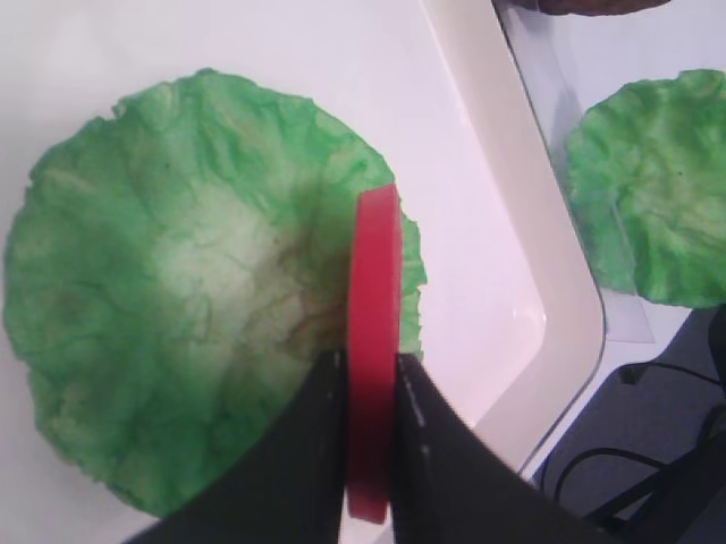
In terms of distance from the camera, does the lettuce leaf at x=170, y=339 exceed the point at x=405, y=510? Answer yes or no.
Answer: yes
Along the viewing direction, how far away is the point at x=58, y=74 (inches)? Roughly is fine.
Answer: 6 inches or so.
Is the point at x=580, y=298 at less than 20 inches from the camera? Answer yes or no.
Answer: yes
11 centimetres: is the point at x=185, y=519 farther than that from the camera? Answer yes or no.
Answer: no
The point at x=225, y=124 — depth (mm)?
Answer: Approximately 151 millimetres.
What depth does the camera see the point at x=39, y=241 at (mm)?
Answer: The camera is 125 millimetres from the point at x=39, y=241.
